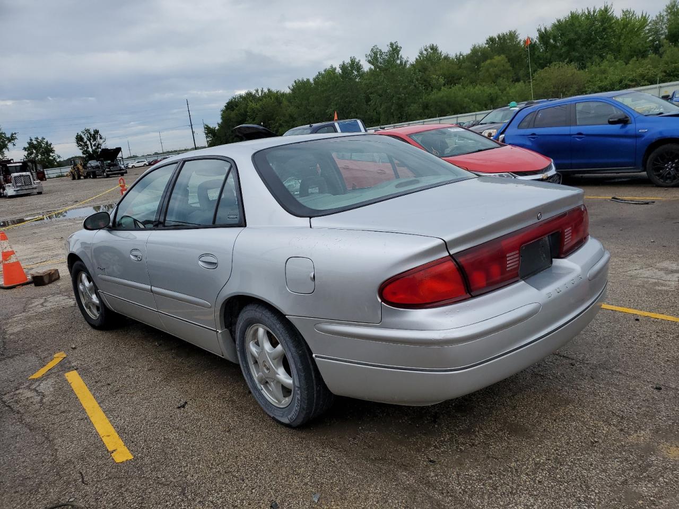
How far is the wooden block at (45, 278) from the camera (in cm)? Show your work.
Endpoints: (31, 280), (59, 275)
True span ≈ 38.2 cm
Span in pixels = √((59 - 31)² + (280 - 275)²) = 28 px
Focal length ≈ 550 px
Depth = focal length × true span / span in pixels = 550 × 38.2 / 28 = 750.4 cm
